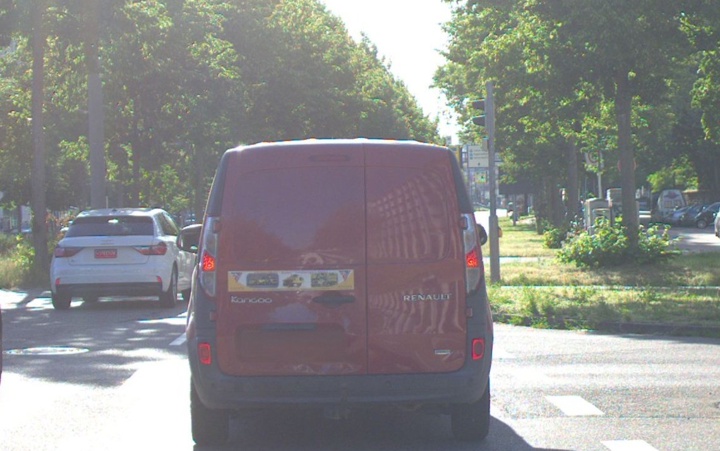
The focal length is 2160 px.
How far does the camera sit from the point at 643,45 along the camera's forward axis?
123 feet

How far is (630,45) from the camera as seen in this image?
36991mm

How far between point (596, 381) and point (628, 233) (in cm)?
2358

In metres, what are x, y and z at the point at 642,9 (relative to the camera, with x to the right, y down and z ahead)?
(4.84, -3.67, 36.90)

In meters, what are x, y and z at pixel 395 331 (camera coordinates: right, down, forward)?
(0.19, 0.57, 11.67)

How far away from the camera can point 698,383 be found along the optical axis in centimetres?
1657

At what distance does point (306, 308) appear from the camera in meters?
11.7

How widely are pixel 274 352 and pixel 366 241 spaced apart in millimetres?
769

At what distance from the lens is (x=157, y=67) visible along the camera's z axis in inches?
1687

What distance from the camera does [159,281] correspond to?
29.4 m

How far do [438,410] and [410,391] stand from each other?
188 mm

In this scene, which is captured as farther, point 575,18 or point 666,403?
point 575,18

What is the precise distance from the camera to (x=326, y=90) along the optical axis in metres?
72.0

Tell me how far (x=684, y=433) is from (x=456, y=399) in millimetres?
1981

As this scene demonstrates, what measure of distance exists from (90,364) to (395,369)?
26.4 ft

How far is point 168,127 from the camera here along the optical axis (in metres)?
50.4

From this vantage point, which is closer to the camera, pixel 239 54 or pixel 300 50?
pixel 239 54

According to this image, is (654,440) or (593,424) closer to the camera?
(654,440)

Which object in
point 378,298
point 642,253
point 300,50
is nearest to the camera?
point 378,298

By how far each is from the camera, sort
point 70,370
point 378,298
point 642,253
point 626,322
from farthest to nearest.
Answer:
point 642,253 → point 626,322 → point 70,370 → point 378,298

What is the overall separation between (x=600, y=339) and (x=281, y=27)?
38.6 meters

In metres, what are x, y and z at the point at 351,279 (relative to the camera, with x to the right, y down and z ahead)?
(-0.05, 0.29, 11.68)

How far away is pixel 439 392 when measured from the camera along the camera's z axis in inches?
458
